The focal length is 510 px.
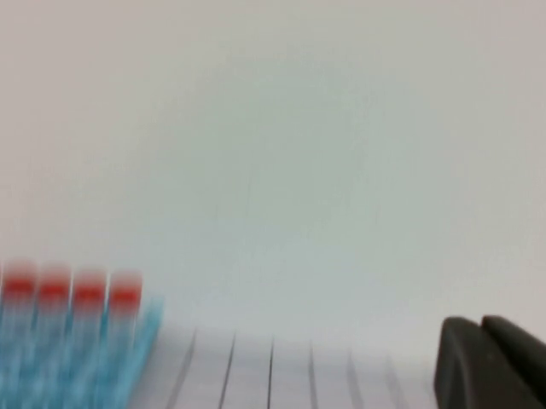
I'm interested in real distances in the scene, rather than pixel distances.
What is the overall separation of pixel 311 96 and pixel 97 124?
248 millimetres

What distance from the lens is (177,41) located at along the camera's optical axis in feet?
1.88

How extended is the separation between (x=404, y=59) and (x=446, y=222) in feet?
0.62

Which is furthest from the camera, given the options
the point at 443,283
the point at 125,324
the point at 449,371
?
the point at 443,283

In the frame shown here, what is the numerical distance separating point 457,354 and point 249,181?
508 millimetres

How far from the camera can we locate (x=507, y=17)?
542mm

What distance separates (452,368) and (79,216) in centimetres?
58.4

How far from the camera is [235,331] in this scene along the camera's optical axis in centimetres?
63.7

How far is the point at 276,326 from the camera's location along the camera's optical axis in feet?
2.08

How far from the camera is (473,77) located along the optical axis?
55.7cm

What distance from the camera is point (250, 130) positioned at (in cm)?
58.8

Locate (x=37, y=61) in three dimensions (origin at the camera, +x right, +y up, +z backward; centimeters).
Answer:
(-25.8, 16.8, -58.5)

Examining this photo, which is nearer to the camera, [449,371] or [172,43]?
[449,371]

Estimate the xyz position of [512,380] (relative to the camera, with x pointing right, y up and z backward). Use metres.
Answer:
(0.040, -0.028, -0.085)

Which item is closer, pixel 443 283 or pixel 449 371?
pixel 449 371

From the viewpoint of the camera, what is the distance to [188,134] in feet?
1.95

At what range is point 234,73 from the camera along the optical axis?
0.58m

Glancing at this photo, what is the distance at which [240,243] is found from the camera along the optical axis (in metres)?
0.62

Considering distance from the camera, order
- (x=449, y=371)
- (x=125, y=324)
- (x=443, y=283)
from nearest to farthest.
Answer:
(x=449, y=371) → (x=125, y=324) → (x=443, y=283)

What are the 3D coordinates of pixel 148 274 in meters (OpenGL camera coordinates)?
(-0.143, -0.079, -0.631)

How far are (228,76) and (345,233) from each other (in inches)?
8.87

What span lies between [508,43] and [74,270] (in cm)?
55.7

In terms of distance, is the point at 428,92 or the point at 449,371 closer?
the point at 449,371
